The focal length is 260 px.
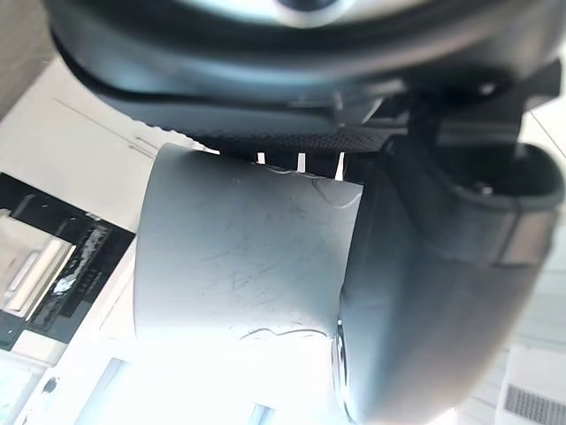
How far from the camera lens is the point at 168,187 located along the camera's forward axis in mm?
82

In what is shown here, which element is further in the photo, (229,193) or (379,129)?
(229,193)

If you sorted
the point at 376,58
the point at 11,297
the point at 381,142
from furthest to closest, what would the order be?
the point at 11,297, the point at 381,142, the point at 376,58

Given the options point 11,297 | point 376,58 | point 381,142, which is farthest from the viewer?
point 11,297

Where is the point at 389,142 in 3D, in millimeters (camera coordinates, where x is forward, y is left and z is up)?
(53, -19, 17)

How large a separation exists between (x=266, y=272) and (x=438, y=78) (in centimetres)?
6.5

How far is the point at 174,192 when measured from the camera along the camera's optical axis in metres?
0.082

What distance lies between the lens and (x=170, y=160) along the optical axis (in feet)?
0.277

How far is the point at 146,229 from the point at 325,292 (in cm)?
5.9

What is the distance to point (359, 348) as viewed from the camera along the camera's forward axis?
69 millimetres

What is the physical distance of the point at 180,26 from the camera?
42 mm

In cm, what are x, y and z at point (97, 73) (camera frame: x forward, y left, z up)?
(4.9, 3.8, 2.9)

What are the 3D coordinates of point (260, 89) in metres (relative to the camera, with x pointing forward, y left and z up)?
(0.048, 0.007, 0.025)

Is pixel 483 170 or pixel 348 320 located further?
pixel 348 320

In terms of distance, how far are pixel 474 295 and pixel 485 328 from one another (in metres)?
0.010

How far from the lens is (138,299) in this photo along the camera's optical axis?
0.079 meters

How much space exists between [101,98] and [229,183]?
38mm

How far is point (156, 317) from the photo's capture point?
8.0 centimetres

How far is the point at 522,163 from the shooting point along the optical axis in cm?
4.4

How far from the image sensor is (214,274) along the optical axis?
0.082m

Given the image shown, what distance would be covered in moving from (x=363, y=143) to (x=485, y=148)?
0.105ft

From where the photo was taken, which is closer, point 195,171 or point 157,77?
point 157,77

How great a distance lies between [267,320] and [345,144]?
6.0 cm
